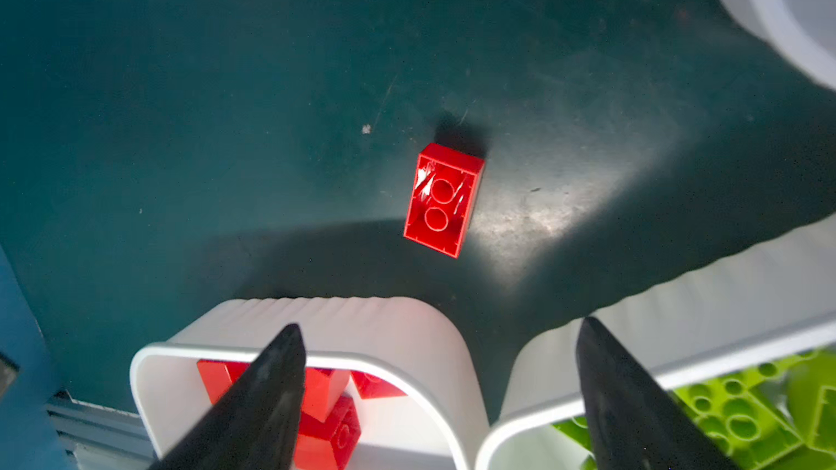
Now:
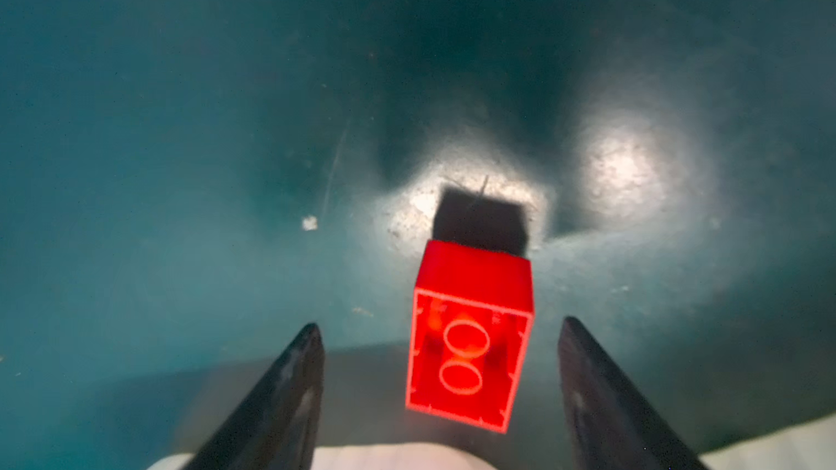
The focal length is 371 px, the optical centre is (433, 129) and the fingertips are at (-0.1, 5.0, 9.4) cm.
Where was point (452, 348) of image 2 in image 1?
[434, 197]
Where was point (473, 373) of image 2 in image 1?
[443, 216]
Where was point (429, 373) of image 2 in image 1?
[419, 214]
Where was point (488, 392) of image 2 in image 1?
[450, 229]
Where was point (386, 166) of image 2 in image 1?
[415, 98]
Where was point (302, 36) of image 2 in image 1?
[383, 21]
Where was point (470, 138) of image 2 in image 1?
[460, 85]
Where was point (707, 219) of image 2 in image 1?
[579, 145]
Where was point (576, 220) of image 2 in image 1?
[511, 139]
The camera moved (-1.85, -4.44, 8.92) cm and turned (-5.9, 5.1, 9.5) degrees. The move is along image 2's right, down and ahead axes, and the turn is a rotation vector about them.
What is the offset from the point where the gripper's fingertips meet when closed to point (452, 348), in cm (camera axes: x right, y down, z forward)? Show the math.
Match in image 1: (434, 197)
Lens distortion: small
With the camera's turn undone = (434, 197) rotated by (5.9, -5.1, -9.5) degrees = (409, 160)
Parallax in y = 160 − 348 = -188 px
Pixels from centre = 160 − 129 = 31 px
Depth = (focal length × move down − pixels from centre × move ahead) ÷ parallax = (371 × (-4.44) − 31 × 8.92) ÷ (-188) = (-1647.24 − 276.52) ÷ (-188) = -1923.76 ÷ (-188) = 10.2 cm
Right of the camera ≈ 0.5 cm
Down from the camera ≈ 5.6 cm
From the fingertips = (right, down, depth) − fingertips = (0.5, 5.6, 10.2) − (-0.1, 5.0, 9.4) = (0.6, 0.6, 0.8) cm
Between the fingers? yes
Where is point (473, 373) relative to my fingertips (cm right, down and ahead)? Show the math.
Match in image 1: (443, 216)
Lens distortion: small
With the camera's turn undone = (443, 216) rotated by (5.9, -5.1, -9.5) degrees = (421, 177)
Parallax in y = 177 − 373 = -196 px
Pixels from centre = 177 − 129 = 48 px
Depth = (focal length × move down − pixels from centre × move ahead) ÷ parallax = (371 × (-4.44) − 48 × 8.92) ÷ (-196) = (-1647.24 − 428.16) ÷ (-196) = -2075.4 ÷ (-196) = 10.6 cm
Right of the camera ≈ 1.2 cm
Down from the camera ≈ 6.5 cm
From the fingertips = (right, down, depth) − fingertips = (1.2, 6.5, 10.6) − (-0.1, 5.0, 9.4) = (1.3, 1.5, 1.2) cm
Between the fingers? no
